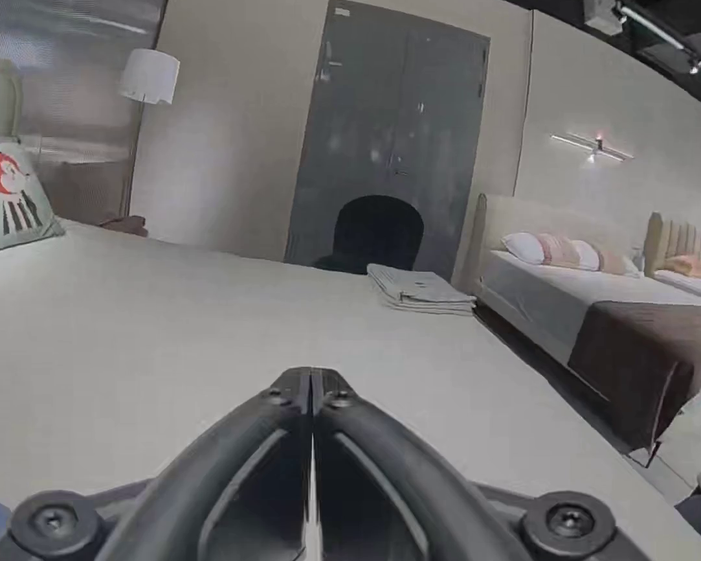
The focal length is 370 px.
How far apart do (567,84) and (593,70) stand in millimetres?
435

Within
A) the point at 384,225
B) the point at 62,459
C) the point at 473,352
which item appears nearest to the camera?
the point at 62,459

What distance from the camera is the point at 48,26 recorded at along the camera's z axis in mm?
1091

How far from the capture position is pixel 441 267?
10.363ft

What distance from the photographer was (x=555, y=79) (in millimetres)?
2757

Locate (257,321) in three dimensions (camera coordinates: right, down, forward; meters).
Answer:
(-0.209, 0.098, 0.824)

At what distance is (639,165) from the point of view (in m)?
3.102

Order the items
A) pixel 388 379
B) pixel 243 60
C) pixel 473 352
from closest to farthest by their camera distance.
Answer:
pixel 388 379 → pixel 473 352 → pixel 243 60

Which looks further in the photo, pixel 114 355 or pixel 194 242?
pixel 194 242

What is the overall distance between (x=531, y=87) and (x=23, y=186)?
3622mm

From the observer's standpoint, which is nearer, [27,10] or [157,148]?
[27,10]

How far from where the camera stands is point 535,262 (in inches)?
99.76

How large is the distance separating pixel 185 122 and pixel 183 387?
104.55 inches

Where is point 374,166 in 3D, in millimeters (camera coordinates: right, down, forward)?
(199, -903, 2829)

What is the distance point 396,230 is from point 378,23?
1.839 meters

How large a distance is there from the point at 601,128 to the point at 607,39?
1056 millimetres

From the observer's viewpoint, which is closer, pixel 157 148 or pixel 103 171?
pixel 103 171

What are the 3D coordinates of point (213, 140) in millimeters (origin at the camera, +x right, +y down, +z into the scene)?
(-1072, -1076, 2596)

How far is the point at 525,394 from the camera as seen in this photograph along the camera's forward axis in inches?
27.55

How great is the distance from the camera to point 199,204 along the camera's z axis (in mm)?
2723

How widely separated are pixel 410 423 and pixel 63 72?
2.263m

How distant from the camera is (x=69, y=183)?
5.738 ft

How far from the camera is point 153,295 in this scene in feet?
2.638
